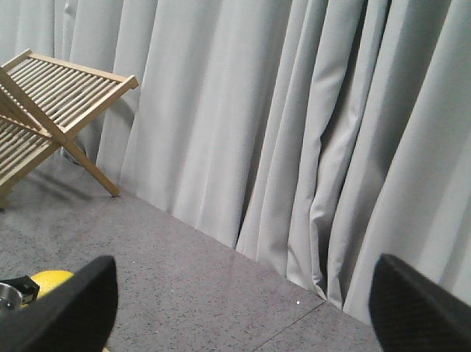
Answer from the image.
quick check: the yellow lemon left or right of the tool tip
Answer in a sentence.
The answer is left.
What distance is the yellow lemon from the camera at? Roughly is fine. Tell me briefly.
About 377 millimeters from the camera.
